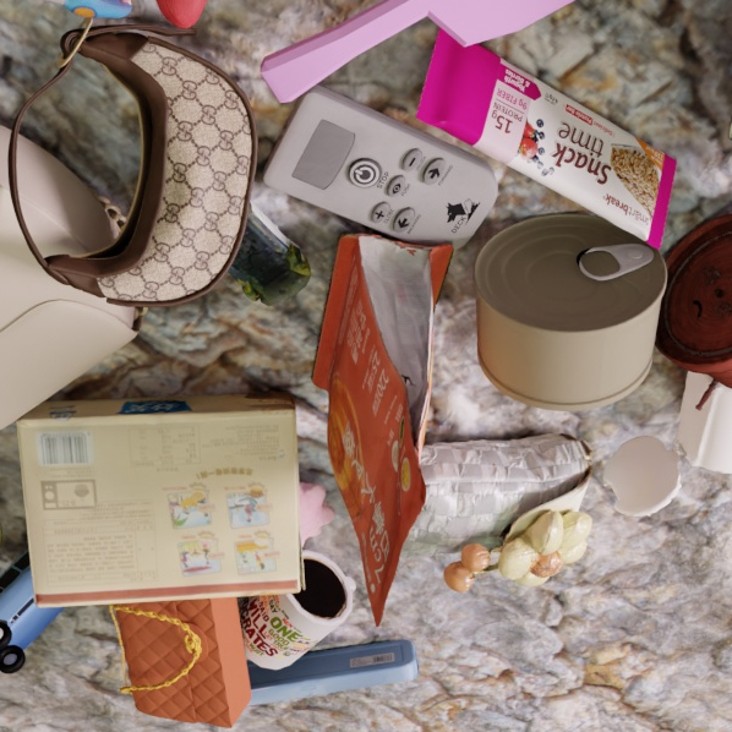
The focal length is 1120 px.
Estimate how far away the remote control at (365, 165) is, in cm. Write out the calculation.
Edge pixels: (283, 131), (486, 218)
True span parallel to the image plane ≈ 14.7 cm
Span in pixels = √((486 - 283)² + (218 - 131)²) = 221 px
Depth = focal length · true span / span in pixels = 1120 · 14.7 / 221 = 74.5 cm
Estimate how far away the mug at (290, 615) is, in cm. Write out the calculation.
Edge pixels: (247, 659), (349, 578)
True span parallel to the image plane ≈ 11.9 cm
Span in pixels = √((349 - 247)² + (659 - 578)²) = 130 px
Depth = focal length · true span / span in pixels = 1120 · 11.9 / 130 = 102.5 cm
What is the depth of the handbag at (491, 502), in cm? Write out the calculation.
Edge pixels: (423, 479), (592, 466)
True span parallel to the image plane ≈ 13.9 cm
Span in pixels = √((592 - 423)² + (479 - 466)²) = 169 px
Depth = focal length · true span / span in pixels = 1120 · 13.9 / 169 = 92.1 cm
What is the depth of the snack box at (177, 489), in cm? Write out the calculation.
Edge pixels: (22, 500), (299, 500)
True span parallel to the image plane ≈ 21.5 cm
Span in pixels = 299 - 22 = 277 px
Depth = focal length · true span / span in pixels = 1120 · 21.5 / 277 = 86.9 cm
